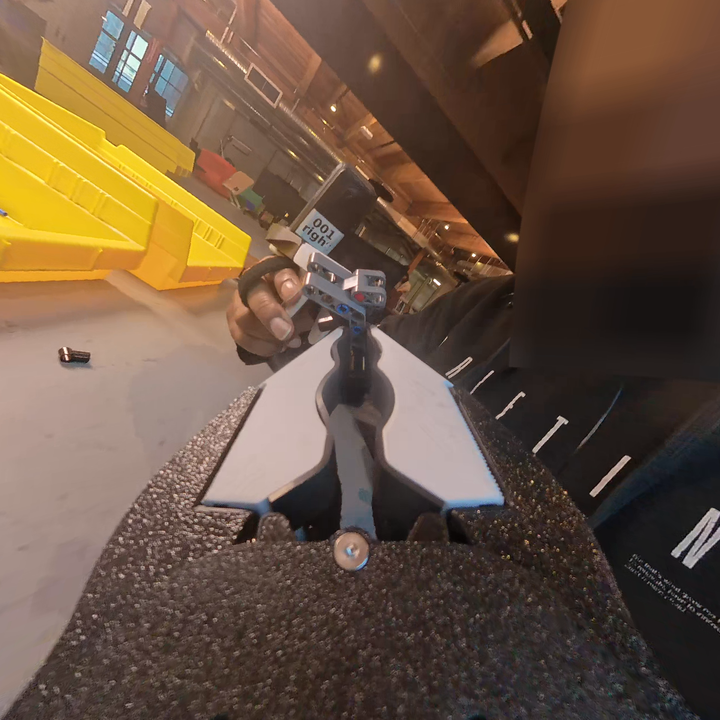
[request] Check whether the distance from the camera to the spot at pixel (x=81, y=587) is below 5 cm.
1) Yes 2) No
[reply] 2)
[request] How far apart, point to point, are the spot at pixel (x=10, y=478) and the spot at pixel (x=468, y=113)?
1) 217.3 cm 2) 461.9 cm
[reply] 2)
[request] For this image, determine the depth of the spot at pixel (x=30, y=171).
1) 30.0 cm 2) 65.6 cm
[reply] 1)
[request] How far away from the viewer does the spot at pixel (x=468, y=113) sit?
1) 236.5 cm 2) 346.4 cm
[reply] 2)
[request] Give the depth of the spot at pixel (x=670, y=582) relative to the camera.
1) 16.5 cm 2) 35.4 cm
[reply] 1)
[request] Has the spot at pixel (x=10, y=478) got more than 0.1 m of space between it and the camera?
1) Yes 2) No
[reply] 1)
